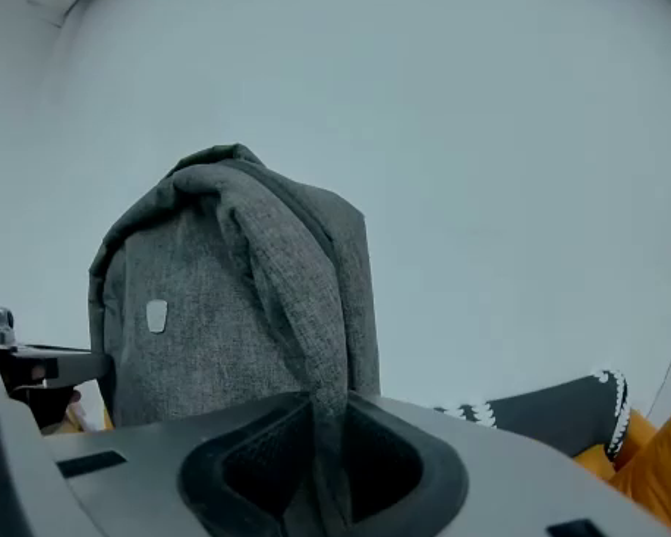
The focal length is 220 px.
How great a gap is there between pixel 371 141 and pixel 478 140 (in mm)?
212

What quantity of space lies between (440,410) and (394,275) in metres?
0.33

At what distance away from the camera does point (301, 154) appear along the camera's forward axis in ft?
1.37

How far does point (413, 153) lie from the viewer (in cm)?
38.9

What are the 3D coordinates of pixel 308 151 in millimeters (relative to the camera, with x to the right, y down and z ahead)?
(-52, -232, 416)

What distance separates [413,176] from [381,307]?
0.26 metres

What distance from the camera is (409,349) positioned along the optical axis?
430 millimetres

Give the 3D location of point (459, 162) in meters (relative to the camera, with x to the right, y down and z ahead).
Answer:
(0.235, -0.205, 0.377)

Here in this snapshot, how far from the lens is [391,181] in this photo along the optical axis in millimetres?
401

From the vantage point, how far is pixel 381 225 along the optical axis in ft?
1.35

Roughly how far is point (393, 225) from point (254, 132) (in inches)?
13.84

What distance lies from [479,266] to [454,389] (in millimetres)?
276

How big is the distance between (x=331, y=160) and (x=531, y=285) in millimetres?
479

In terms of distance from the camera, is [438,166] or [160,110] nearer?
[438,166]

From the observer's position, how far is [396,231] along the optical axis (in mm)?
410

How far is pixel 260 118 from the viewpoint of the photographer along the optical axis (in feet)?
1.38

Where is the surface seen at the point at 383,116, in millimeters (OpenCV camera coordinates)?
(93, -296, 387)

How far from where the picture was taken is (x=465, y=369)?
0.41m

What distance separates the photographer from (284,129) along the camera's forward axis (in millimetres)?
416

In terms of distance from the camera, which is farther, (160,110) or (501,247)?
(160,110)
